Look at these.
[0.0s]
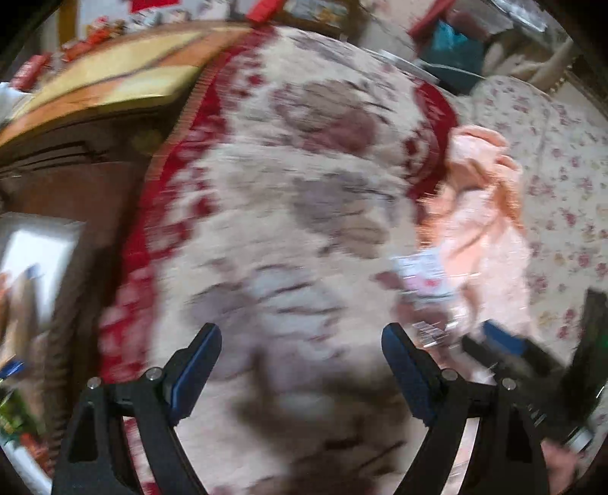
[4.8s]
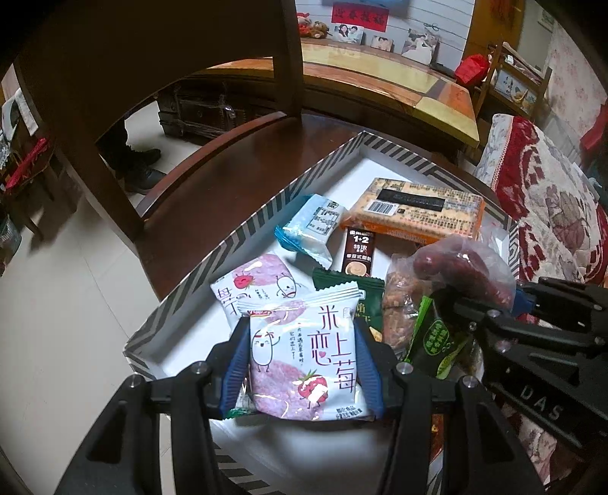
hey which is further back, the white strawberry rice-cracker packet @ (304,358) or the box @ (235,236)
box

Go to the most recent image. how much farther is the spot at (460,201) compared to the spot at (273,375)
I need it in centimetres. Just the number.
5.4

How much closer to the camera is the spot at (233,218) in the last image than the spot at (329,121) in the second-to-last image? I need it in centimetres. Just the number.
8.0

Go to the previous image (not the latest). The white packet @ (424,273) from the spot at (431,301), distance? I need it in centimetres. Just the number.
3.2

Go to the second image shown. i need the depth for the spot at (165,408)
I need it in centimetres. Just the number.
6.3

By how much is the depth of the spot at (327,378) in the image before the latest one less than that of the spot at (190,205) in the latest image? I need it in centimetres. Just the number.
5.6

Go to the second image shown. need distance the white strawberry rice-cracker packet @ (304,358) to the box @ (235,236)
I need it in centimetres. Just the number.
10.3

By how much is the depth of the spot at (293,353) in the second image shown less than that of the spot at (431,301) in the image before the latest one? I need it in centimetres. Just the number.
11.9

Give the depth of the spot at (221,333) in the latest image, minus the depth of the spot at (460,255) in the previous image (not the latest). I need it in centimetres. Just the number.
-13.2

